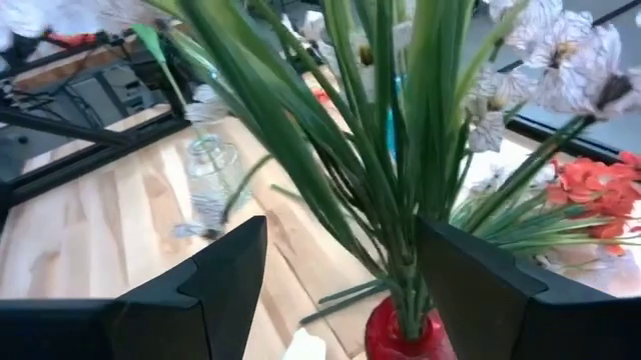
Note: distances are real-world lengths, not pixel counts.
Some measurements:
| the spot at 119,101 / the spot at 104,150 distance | 2315 mm |
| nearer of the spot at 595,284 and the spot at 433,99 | The spot at 433,99 |
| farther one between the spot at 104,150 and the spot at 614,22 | The spot at 614,22 |
